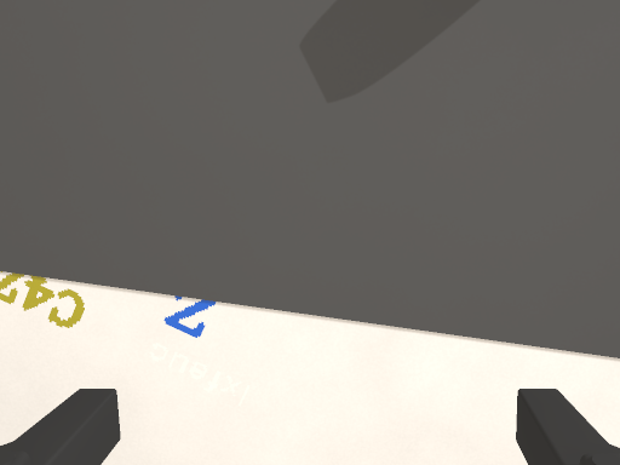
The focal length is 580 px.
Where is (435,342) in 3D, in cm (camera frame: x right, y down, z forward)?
(3.5, 3.0, 16.1)

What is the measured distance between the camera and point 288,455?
173mm

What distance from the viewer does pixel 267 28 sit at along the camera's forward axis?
0.15 meters

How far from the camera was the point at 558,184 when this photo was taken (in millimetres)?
148

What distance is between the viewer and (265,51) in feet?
0.48

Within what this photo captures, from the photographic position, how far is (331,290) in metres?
0.16

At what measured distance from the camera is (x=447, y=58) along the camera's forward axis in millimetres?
144

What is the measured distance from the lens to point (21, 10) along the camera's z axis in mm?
150

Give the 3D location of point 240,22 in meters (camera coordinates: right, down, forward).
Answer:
(-0.017, -0.053, 0.146)

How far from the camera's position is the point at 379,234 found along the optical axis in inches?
6.11

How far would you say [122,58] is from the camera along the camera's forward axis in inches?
5.91

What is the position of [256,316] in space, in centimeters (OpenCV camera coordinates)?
(-1.5, 2.3, 16.4)
